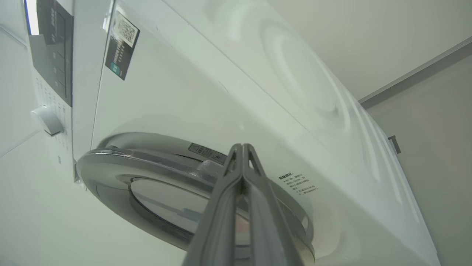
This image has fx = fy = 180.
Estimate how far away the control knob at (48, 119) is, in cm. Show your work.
True size ~ 2.8 cm
Edges: (40, 126), (55, 115)
Size in the image = sqrt((55 - 40)**2 + (126 - 115)**2) = 19 px
Distance from the camera = focal length * true size / size in the image = 180 * 2.8 / 19 = 26.5 cm
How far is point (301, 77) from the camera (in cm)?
31.2
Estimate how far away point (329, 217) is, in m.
0.271
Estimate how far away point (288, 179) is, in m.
0.238
